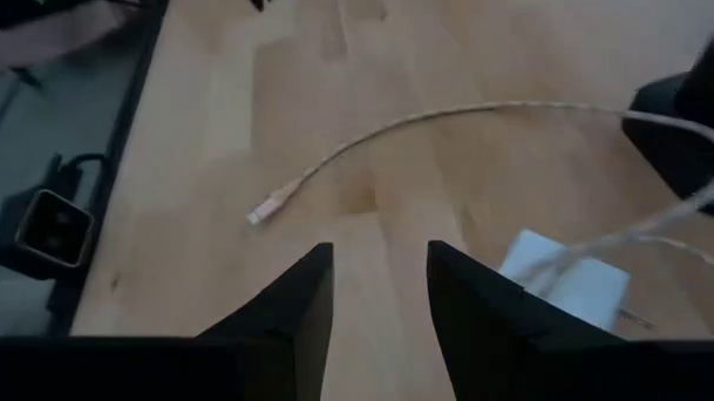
How far off is the small white charger block from whoever took this picture?
I'd say 143 mm.
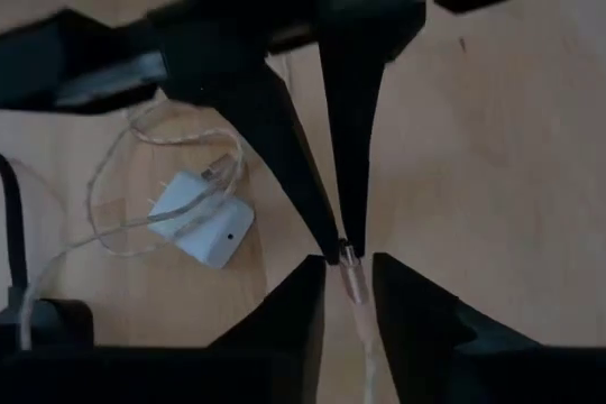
How far off is the white charger from whoever took this picture?
I'd say 191 mm.
